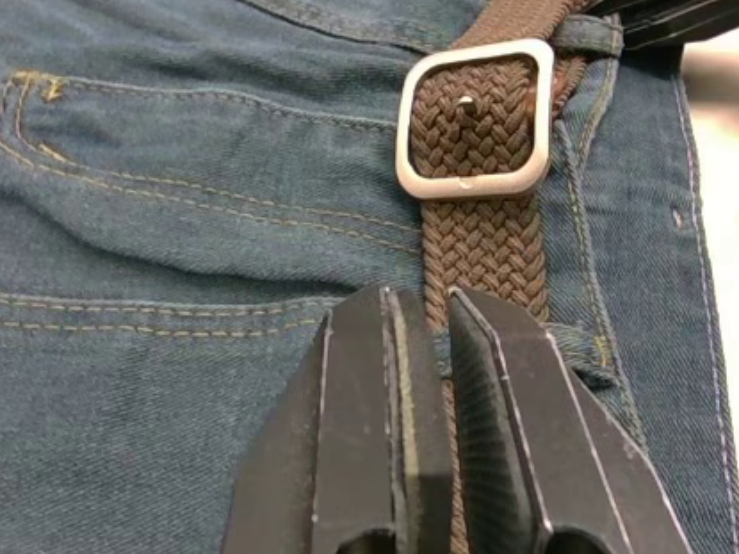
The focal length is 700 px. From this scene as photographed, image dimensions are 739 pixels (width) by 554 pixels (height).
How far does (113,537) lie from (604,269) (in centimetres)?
14.2

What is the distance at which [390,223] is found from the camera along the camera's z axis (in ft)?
0.669

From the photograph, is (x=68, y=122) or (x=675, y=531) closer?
(x=675, y=531)

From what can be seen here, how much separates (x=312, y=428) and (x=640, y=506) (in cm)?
3.0

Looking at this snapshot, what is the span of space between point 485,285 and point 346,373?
4.62 inches

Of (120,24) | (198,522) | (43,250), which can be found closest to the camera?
(198,522)

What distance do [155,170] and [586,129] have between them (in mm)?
134

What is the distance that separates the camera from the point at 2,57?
0.233 m

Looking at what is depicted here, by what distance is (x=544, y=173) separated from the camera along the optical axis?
0.186 metres

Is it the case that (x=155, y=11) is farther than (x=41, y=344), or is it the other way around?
(x=155, y=11)

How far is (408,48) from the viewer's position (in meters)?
0.254

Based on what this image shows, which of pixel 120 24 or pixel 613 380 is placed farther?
pixel 120 24

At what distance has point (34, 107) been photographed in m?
0.220

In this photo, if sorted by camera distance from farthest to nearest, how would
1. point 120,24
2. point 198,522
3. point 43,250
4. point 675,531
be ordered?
point 120,24
point 43,250
point 198,522
point 675,531

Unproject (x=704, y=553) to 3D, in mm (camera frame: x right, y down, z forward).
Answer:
(77, 63, 159)

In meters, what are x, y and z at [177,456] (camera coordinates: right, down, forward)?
(-0.043, 0.041, 0.161)

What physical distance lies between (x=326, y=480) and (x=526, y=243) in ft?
0.447

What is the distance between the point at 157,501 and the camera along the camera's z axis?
6.06 inches

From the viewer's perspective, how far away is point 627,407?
6.95 inches

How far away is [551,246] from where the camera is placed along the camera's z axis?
0.196m

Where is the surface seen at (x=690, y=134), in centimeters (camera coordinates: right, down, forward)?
(11.0, -4.9, 24.0)

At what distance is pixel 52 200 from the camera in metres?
0.200
